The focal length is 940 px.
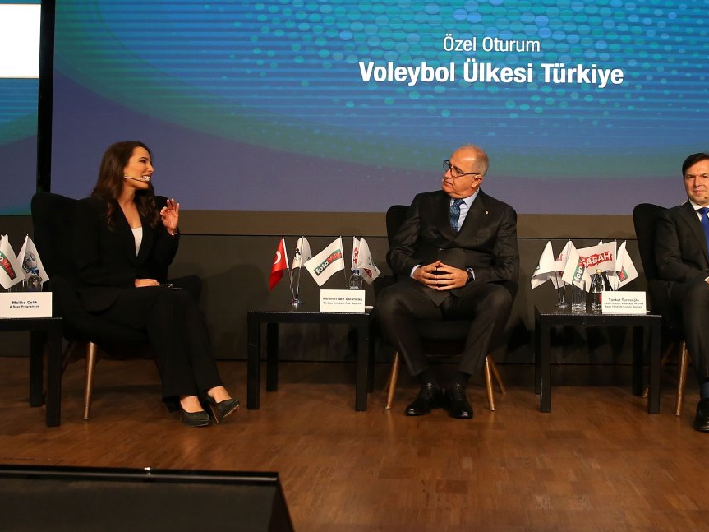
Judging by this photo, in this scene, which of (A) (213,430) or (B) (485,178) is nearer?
(A) (213,430)

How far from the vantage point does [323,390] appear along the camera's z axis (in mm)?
4735

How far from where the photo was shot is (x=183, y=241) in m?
5.63

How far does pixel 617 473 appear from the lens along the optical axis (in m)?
3.07

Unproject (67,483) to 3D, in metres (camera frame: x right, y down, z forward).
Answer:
(-0.48, 0.37, 1.70)

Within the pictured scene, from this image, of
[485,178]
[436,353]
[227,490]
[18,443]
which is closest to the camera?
[227,490]

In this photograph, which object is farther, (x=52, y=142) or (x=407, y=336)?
(x=52, y=142)

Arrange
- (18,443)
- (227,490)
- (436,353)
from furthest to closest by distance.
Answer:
(436,353)
(18,443)
(227,490)

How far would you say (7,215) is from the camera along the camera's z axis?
5815mm

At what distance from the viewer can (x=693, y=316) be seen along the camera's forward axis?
3.97m

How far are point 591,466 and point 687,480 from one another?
1.09 feet

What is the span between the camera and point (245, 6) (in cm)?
560

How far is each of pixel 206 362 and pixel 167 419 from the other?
29 centimetres

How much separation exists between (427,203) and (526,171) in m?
1.02

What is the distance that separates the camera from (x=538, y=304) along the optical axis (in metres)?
5.37

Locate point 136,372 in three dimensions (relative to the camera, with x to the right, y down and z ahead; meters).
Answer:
(-1.18, 0.57, 5.36)

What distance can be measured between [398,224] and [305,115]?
111 cm

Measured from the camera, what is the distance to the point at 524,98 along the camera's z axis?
213 inches

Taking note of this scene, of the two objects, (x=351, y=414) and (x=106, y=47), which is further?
(x=106, y=47)

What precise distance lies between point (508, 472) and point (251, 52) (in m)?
3.36

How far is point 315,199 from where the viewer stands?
18.3 feet

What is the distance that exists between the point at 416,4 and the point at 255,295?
6.41 feet

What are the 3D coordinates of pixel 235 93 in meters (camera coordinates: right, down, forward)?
(-0.70, -1.03, 5.63)
